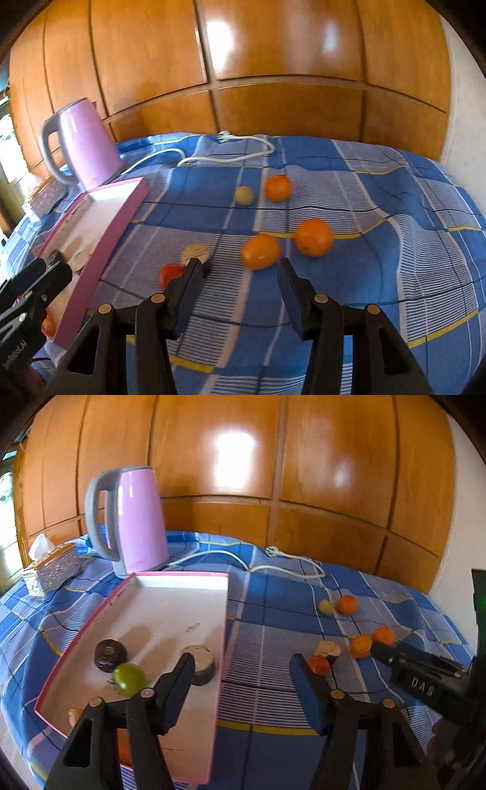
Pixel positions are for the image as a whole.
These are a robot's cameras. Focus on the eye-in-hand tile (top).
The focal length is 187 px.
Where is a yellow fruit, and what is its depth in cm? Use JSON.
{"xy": [243, 195], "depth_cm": 25.5}
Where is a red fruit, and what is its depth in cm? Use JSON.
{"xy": [171, 273], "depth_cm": 16.1}
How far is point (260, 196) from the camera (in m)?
0.276
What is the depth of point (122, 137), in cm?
51.2
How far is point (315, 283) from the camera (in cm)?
15.8
